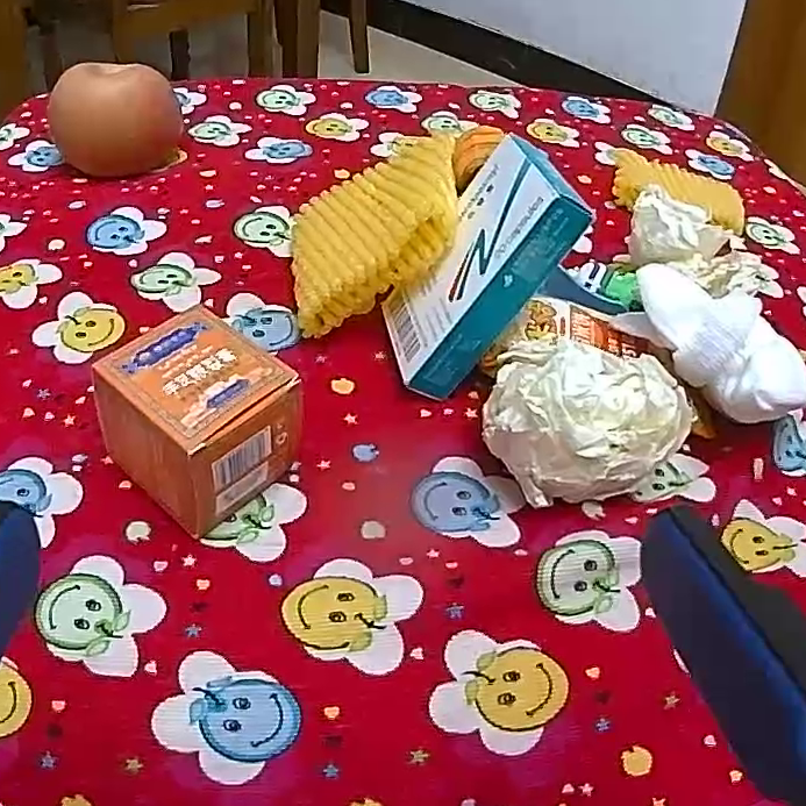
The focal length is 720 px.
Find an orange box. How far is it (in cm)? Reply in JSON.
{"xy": [202, 416], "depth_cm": 19.2}
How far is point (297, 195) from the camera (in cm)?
36.8
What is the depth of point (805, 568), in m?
0.20
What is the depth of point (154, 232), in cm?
33.7
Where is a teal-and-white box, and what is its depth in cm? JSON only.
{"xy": [519, 212], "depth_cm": 22.9}
